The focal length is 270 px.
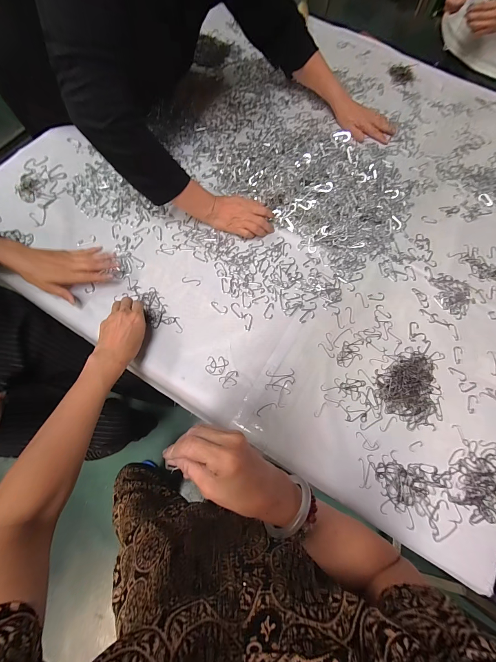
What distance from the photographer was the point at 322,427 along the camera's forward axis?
47.0 cm

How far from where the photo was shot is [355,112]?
69.0 centimetres

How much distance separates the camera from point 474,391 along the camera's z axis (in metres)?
0.506

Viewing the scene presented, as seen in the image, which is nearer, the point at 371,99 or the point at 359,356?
the point at 359,356

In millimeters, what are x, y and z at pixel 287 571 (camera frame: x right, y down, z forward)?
(52, 318, 356)

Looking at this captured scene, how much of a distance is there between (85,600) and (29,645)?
45.57 inches

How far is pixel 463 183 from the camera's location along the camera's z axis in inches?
26.55

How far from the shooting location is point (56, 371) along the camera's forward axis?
0.653 metres

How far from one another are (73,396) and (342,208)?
1.933 ft

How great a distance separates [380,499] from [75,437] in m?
0.461

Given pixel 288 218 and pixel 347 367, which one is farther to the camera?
pixel 288 218

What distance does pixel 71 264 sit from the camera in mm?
505

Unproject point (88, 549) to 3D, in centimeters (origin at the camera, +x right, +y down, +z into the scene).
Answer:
(-60.6, 83.1, 102.0)

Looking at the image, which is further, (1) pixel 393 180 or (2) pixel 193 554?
(1) pixel 393 180

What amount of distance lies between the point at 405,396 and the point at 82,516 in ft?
3.998

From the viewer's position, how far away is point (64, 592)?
3.045 feet

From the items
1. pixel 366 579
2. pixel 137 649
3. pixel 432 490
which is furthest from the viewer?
pixel 432 490

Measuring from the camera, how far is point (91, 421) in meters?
0.355

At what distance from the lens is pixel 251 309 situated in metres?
0.540

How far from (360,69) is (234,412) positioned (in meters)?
1.057

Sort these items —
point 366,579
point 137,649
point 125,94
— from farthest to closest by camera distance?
point 125,94 → point 366,579 → point 137,649

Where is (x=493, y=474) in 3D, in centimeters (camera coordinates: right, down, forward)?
(41.6, 24.3, 45.5)

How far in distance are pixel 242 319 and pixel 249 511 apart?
338mm
